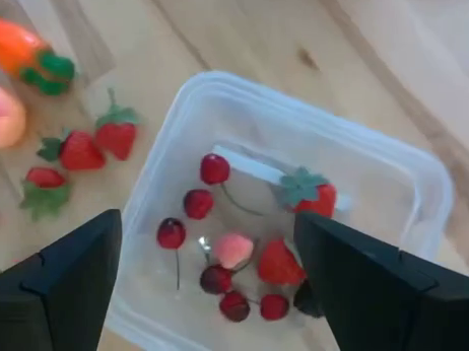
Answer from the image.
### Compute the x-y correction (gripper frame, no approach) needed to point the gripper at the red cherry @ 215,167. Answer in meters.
right 0.011, then down 0.032

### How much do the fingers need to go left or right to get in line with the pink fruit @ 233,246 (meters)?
right 0.024

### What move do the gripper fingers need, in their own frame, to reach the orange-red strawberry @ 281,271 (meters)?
right 0.058, then down 0.098, then forward 0.103

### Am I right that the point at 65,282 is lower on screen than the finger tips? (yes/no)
yes

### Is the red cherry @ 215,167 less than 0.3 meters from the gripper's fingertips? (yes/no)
yes

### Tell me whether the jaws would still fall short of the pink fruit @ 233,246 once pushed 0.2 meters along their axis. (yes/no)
no

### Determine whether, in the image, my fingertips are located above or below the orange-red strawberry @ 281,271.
above

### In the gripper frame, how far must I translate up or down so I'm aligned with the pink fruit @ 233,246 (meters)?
down 0.085

